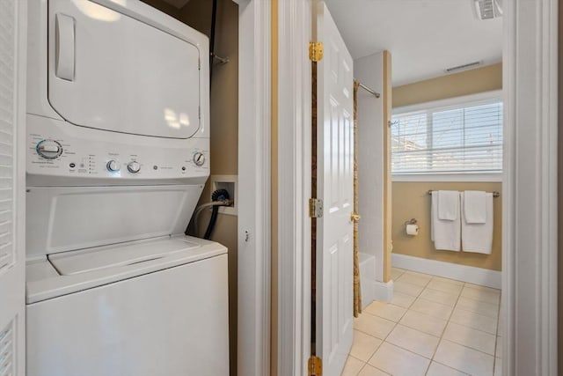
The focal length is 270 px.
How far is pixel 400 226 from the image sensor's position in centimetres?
341

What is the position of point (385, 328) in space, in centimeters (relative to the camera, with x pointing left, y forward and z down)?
(-81, 210, 108)

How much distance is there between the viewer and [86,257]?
990 millimetres

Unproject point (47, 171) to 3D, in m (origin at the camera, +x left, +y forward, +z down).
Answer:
(0.73, 0.84, -0.05)

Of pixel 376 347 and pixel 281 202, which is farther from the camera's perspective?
pixel 376 347

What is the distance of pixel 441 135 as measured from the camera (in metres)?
3.14

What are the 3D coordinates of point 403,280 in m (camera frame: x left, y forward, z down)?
(-1.37, 3.06, 1.04)

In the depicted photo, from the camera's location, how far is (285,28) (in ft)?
3.90

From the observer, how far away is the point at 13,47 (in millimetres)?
634

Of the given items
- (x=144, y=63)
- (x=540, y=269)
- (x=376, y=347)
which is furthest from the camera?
(x=376, y=347)

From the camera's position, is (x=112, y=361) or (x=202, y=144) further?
(x=202, y=144)

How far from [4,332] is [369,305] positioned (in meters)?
2.48

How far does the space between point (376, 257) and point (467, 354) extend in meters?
0.99

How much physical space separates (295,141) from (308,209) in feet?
1.04

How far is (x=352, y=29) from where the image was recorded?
2.17 m

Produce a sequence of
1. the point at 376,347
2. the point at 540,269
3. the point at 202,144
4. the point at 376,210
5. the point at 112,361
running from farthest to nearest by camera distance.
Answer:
the point at 376,210 → the point at 376,347 → the point at 202,144 → the point at 112,361 → the point at 540,269

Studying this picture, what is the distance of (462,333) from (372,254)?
89cm

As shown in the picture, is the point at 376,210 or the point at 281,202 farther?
the point at 376,210

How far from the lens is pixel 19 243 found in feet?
2.17

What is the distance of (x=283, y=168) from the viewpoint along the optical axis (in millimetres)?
1192

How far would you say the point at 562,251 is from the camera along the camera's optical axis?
0.66 meters

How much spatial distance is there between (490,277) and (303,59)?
3.05 meters

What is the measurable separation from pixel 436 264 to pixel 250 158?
9.57ft
